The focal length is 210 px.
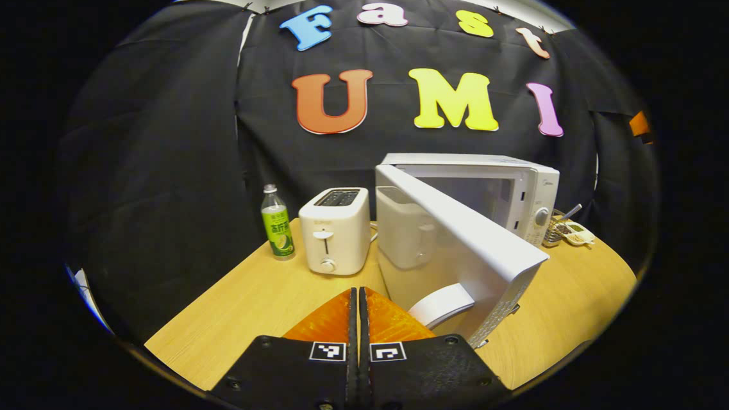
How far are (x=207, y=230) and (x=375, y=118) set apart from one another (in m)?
0.746

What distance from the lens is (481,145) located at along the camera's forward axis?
63.0 cm

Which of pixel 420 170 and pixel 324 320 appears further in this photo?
pixel 420 170

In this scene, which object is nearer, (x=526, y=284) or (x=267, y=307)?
(x=526, y=284)

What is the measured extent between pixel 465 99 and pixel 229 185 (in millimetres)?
937

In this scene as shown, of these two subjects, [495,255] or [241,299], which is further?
[241,299]

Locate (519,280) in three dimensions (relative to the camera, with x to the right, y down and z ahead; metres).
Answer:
(0.073, 0.042, 0.070)

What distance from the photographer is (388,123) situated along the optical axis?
649 millimetres

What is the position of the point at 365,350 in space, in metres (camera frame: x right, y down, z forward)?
(0.001, 0.070, 0.065)

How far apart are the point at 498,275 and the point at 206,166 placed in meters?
0.788

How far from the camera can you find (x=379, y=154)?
2.223 ft

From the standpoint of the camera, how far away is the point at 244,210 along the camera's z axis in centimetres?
68.7

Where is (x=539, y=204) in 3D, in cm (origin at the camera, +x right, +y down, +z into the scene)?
(36.2, 0.1, 30.9)

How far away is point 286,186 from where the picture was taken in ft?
2.355

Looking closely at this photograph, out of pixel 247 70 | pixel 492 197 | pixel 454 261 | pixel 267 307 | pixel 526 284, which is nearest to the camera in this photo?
pixel 526 284

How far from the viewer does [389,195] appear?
271 millimetres

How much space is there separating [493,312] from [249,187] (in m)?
0.808

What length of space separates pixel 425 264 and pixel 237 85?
3.111 ft

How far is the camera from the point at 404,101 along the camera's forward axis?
2.041 ft

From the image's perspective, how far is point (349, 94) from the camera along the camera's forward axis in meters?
0.623

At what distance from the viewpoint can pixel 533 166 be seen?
1.022 ft

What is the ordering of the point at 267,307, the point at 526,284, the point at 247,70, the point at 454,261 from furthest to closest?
the point at 247,70
the point at 267,307
the point at 454,261
the point at 526,284

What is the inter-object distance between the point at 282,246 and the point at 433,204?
1.253 feet
